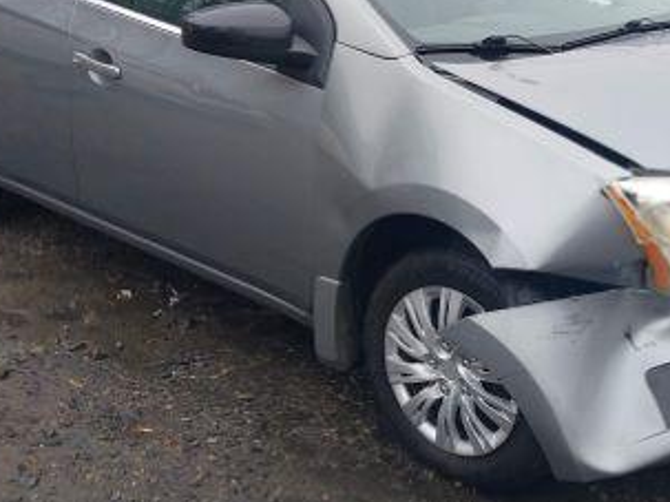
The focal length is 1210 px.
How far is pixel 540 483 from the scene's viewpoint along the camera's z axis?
10.8ft

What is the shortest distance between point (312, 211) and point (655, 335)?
114 cm

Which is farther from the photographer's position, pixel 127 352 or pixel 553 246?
pixel 127 352

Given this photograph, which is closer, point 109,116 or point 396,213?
point 396,213

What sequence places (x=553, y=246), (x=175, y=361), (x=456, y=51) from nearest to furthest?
(x=553, y=246)
(x=456, y=51)
(x=175, y=361)

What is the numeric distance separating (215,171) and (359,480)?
107cm

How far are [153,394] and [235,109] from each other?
0.96 meters

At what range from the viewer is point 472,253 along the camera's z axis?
3.12 meters

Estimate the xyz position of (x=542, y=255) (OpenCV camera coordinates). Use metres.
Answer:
(0.50, 0.01, 2.89)

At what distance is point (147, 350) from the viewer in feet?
13.9

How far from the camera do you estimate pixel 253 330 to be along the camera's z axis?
4.36m

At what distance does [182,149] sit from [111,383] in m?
0.79

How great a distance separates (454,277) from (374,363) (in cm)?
47

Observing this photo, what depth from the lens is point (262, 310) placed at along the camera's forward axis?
4.50m

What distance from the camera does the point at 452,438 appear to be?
3.28m

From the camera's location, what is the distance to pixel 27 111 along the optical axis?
180 inches

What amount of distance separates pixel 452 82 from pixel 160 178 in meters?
1.21

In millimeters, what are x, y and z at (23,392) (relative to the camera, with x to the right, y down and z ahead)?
(-978, 445, 3962)

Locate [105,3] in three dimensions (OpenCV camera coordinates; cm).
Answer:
(-78, -85, 420)

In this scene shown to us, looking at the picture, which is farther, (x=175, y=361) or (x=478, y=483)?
(x=175, y=361)

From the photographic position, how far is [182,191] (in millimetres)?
3963

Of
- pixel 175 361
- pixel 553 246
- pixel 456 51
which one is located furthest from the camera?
pixel 175 361

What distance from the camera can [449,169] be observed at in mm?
3099
